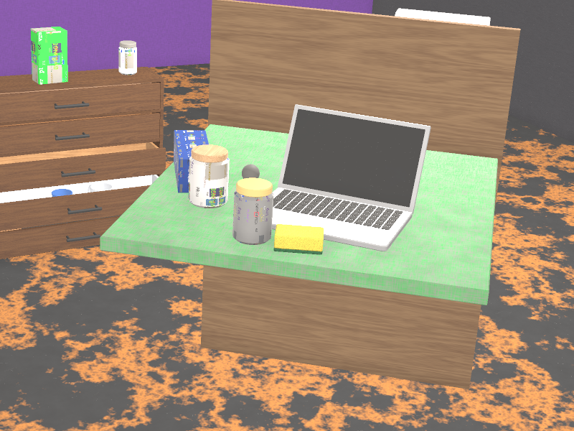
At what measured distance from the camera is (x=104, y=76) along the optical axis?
355.0 centimetres

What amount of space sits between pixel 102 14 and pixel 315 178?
3656mm

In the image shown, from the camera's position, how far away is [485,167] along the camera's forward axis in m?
2.52

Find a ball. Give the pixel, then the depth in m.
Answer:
(250,172), 2.304 m

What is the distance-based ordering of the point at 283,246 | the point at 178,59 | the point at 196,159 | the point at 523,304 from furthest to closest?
the point at 178,59 → the point at 523,304 → the point at 196,159 → the point at 283,246

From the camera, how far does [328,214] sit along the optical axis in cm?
214.4

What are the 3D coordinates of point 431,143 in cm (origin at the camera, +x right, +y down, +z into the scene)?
(36.0, -18.0, 262.9)

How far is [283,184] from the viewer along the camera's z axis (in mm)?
2273

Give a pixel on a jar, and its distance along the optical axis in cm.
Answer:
[209, 176], 213.8 cm

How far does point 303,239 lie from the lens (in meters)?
1.98

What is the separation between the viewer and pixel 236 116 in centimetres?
271.0

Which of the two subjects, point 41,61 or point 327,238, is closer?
point 327,238

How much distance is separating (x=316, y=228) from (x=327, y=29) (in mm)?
741

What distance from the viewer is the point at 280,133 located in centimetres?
267.3

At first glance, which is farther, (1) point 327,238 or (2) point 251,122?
(2) point 251,122

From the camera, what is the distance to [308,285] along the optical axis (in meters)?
2.84

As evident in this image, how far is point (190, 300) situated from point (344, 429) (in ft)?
2.61

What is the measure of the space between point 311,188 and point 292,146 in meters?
0.10

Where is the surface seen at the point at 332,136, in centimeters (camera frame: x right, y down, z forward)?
(9.7, -16.8, 225.1)
